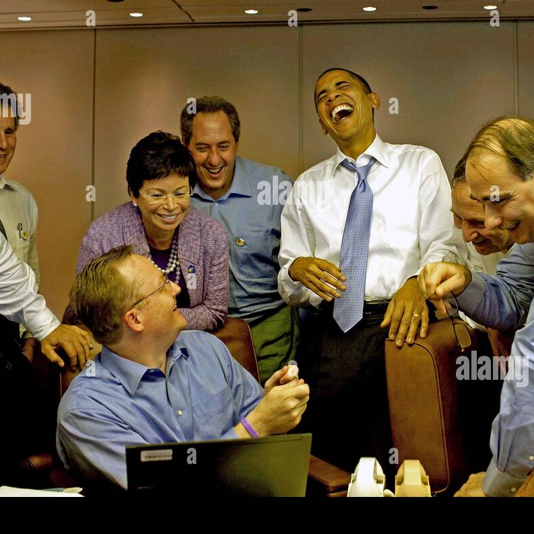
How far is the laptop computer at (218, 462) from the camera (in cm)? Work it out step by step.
Edges: (126, 465), (309, 465)
Actual size ≈ 36.4 cm
Apparent size = 309 - 126 = 183 px
Focal length ≈ 800 px
Distance = focal length · actual size / apparent size = 800 · 36.4 / 183 = 159.1 cm
